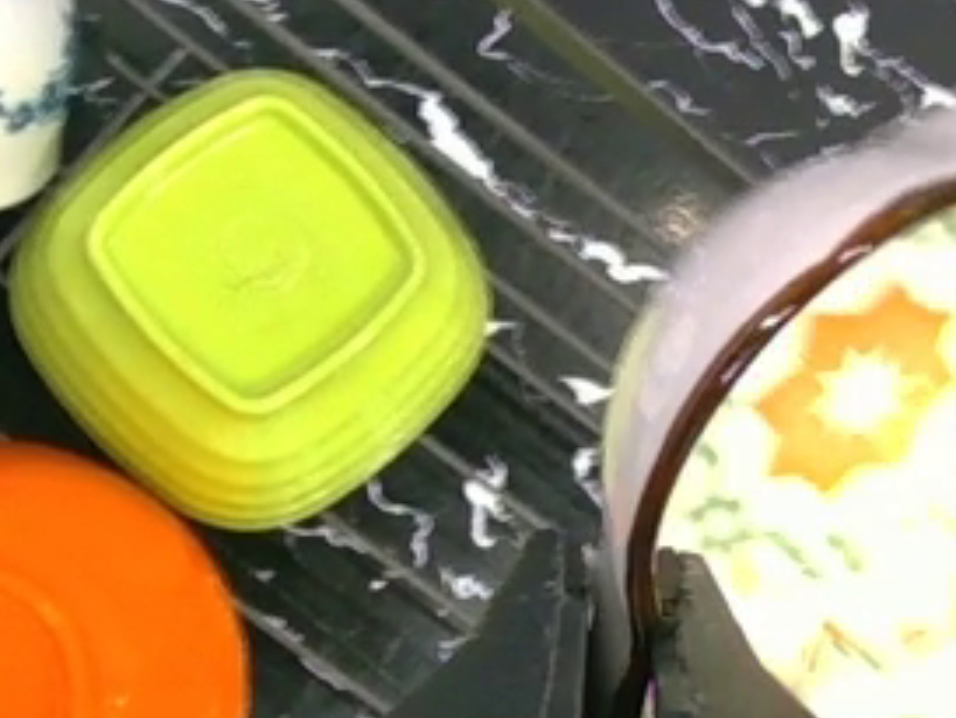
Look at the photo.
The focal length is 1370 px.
From the image, the width of the lime green bowl is estimated at 9.5 cm.
The depth at the lime green bowl is 29.8 cm.
